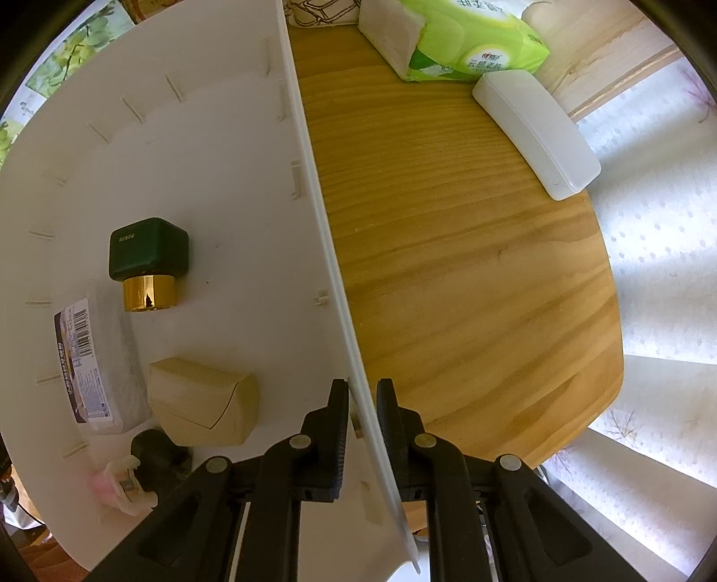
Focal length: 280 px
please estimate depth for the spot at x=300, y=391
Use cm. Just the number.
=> 13.2
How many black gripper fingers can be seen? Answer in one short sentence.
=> There are two black gripper fingers.
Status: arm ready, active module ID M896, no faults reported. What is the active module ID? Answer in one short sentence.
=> The active module ID is M896.
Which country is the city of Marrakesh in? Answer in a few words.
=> It is in Morocco
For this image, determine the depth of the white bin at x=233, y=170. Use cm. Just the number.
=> 14.0
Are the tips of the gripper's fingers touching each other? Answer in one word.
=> No
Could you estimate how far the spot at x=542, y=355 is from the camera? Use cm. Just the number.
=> 19.1
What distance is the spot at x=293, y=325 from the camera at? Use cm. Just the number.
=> 13.5
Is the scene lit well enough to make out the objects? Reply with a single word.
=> Yes
